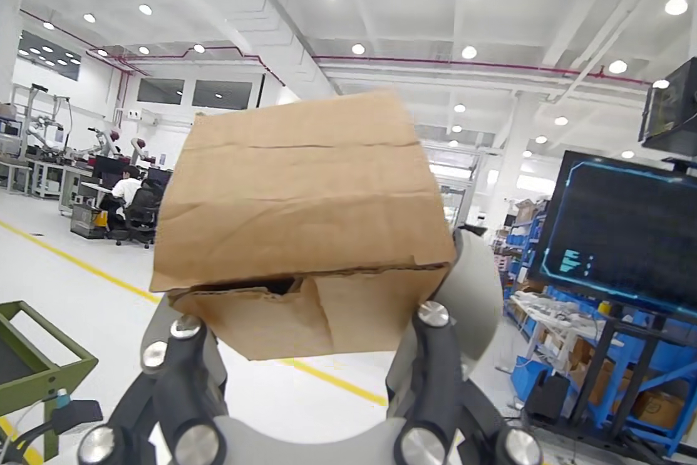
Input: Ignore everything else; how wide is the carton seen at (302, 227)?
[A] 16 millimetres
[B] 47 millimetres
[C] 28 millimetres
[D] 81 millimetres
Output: [D]
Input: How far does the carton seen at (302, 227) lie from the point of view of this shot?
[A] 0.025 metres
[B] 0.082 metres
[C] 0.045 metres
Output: [B]
